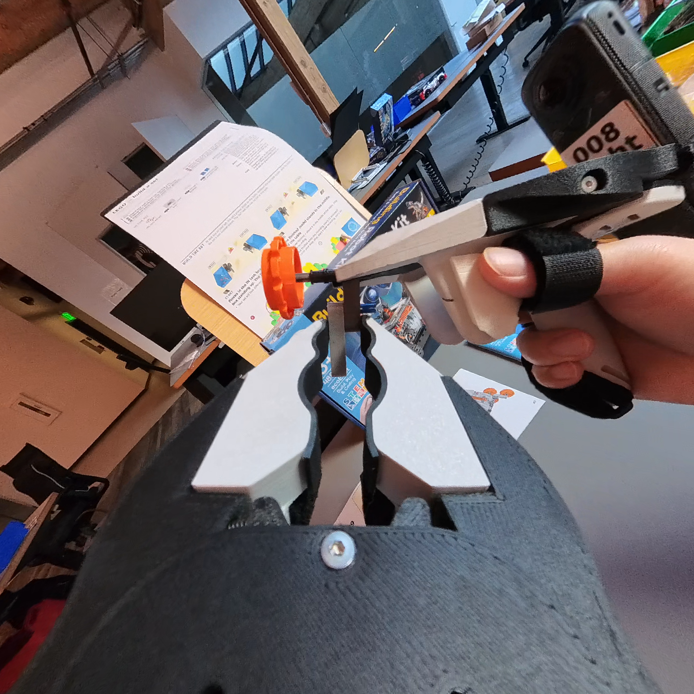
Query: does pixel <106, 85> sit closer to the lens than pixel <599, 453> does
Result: No
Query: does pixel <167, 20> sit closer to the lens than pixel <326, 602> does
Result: No
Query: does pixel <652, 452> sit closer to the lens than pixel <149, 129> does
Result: Yes
